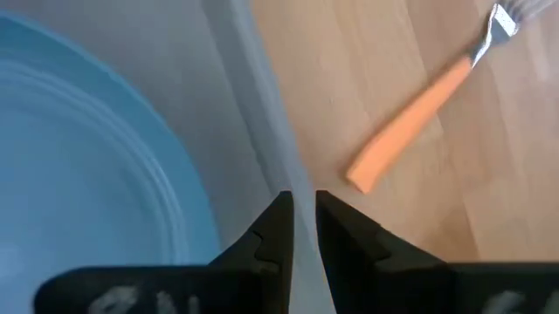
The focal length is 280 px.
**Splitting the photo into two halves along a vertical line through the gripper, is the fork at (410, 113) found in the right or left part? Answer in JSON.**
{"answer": "right"}

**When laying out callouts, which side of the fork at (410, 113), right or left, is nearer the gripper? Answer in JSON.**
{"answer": "left"}

